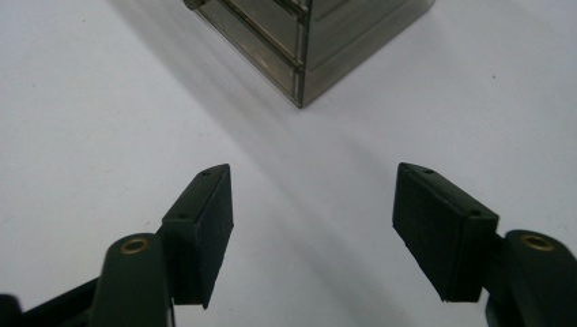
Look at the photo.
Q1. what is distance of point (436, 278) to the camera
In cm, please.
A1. ~7.6 cm

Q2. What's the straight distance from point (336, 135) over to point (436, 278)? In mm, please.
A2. ~117 mm

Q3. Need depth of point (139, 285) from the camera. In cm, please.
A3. ~5.4 cm

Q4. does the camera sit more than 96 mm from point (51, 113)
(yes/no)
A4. Yes

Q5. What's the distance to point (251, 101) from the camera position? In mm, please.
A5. ~191 mm

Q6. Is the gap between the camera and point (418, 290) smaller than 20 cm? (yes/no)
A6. Yes

